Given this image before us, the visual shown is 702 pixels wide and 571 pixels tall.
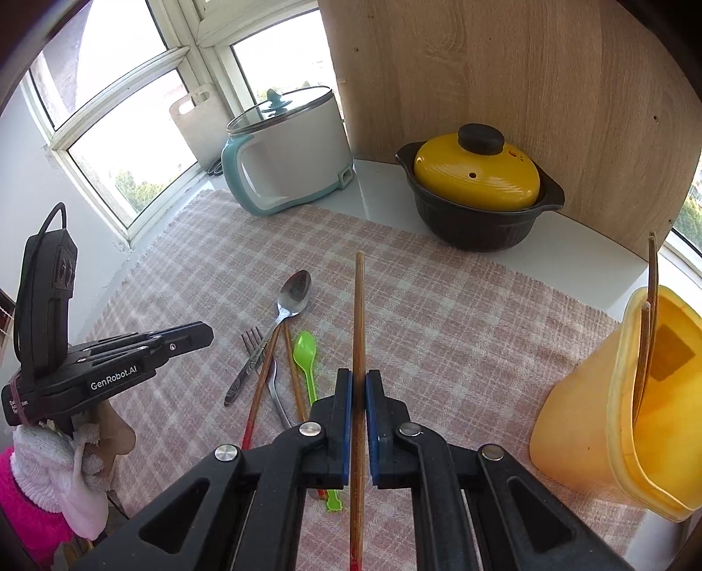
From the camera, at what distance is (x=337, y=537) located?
164 mm

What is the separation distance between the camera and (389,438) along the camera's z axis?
0.074 meters

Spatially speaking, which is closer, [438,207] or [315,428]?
[315,428]

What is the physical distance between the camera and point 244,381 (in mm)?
258

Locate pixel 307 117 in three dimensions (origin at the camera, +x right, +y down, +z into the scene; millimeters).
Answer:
(-59, -240, 281)

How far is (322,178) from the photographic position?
1.182 feet

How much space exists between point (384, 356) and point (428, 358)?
0.040 meters

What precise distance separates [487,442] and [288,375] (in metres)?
0.193

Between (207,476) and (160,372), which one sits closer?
(207,476)

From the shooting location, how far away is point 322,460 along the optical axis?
0.223 feet

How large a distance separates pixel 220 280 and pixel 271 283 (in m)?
0.092

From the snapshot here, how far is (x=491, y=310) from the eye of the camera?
0.793ft

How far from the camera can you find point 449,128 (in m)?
0.302

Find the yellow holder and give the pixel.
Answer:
(613,408)

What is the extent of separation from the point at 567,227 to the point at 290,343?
0.390 meters

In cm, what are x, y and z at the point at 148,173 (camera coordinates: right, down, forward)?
(-54.2, -34.9, 49.4)

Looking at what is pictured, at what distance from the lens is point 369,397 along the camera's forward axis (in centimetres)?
9.7

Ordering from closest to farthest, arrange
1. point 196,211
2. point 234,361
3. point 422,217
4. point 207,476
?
point 207,476, point 234,361, point 422,217, point 196,211
